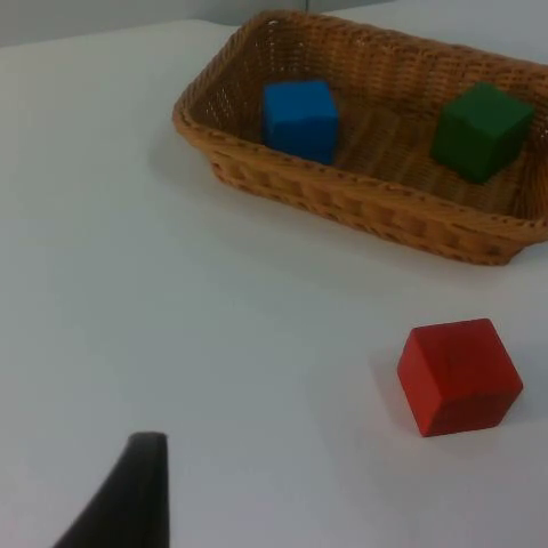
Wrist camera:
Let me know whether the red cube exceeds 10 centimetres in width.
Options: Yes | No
No
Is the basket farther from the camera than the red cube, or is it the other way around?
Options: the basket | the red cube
the basket
